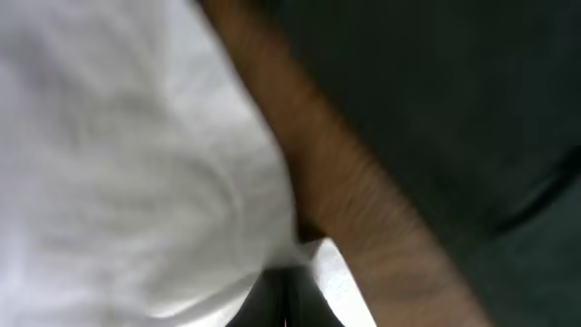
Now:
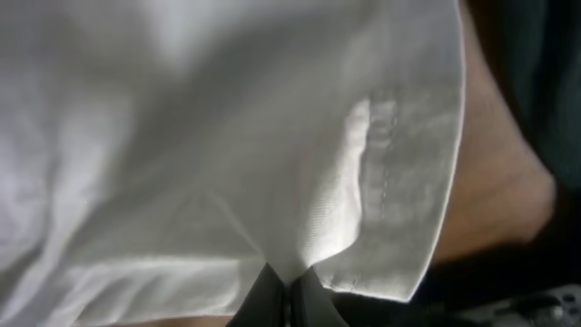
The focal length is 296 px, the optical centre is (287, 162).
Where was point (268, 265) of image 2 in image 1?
on the gripper
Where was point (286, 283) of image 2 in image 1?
on the gripper
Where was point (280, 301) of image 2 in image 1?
on the gripper
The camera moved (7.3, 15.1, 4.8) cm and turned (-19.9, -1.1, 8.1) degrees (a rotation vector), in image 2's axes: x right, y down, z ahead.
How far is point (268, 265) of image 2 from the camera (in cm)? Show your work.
Match in image 1: it moves with the camera, so can't triangulate
Depth ≈ 8.4 cm
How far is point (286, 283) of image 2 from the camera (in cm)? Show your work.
Match in image 1: it moves with the camera, so can't triangulate
Depth ≈ 7.5 cm
